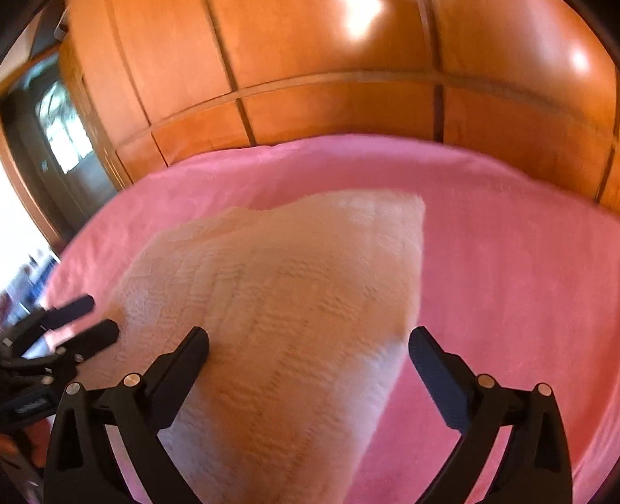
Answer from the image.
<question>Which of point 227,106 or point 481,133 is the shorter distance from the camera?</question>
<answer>point 481,133</answer>
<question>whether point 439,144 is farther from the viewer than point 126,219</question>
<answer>nope</answer>
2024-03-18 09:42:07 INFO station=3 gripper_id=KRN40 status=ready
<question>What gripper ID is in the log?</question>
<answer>KRN40</answer>
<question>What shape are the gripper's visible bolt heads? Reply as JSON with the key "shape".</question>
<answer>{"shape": "round"}</answer>
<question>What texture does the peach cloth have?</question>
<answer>It has a soft, woven look with faint raised rows.</answer>
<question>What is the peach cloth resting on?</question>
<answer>A pink fabric-covered surface</answer>
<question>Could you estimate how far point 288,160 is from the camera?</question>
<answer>38.4 centimetres</answer>
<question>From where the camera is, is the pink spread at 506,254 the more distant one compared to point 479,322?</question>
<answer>yep</answer>
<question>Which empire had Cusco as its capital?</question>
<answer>The Inca Empire</answer>
